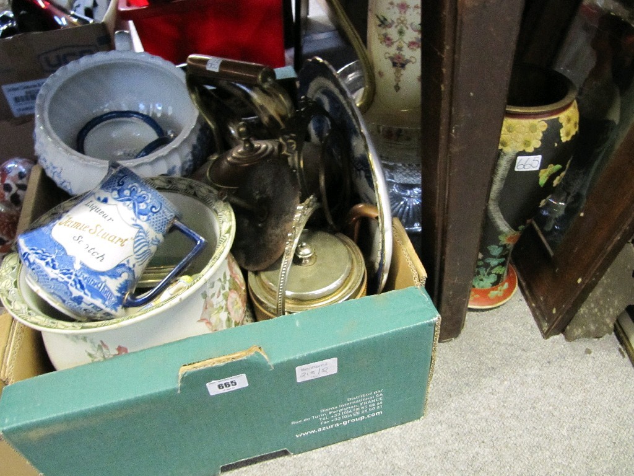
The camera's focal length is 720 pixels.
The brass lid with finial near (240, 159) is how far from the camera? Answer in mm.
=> 796 millimetres
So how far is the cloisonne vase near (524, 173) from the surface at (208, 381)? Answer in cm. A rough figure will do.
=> 42 centimetres
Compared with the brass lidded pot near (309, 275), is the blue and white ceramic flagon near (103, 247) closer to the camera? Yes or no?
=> yes
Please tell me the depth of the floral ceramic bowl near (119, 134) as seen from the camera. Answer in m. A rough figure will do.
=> 0.99 metres
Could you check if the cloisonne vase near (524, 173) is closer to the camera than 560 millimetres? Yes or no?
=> no
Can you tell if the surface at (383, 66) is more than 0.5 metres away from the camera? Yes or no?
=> yes
